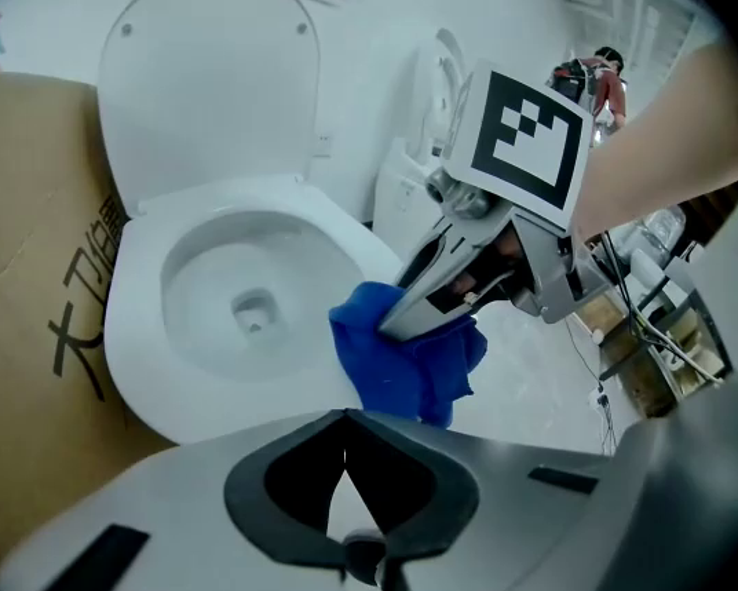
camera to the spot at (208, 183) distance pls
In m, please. about 0.30 metres
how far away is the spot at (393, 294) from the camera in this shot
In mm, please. about 171 millimetres
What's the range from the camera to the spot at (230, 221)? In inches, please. about 12 inches
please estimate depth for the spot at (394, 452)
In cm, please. about 7 centimetres
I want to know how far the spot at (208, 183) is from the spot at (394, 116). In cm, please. about 78 centimetres
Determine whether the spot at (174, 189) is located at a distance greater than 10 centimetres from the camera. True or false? true
